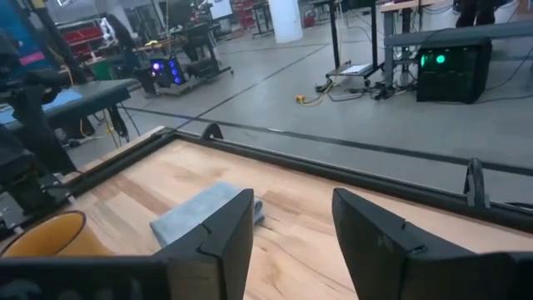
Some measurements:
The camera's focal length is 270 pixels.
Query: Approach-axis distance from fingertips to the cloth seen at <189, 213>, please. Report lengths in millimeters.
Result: 312
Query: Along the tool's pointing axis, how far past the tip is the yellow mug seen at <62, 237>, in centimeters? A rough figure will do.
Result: 24
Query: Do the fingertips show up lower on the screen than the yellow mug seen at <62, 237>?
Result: no
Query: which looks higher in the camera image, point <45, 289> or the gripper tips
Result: the gripper tips
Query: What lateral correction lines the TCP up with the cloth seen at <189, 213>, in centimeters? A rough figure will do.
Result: left: 15
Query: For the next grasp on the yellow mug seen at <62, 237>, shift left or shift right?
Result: left
